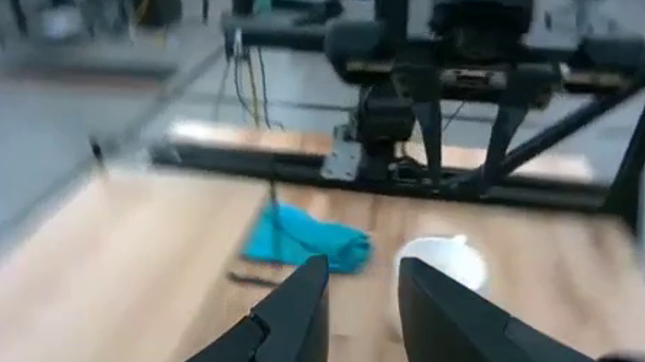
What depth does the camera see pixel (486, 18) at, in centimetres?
Estimated at 27 cm.
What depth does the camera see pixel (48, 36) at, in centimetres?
Estimated at 405 cm.
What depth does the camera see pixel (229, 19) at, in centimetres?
Estimated at 105 cm.
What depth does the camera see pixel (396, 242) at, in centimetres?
Estimated at 64 cm.
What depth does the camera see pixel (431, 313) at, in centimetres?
Estimated at 8 cm.
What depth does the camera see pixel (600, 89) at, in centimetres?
Estimated at 29 cm.
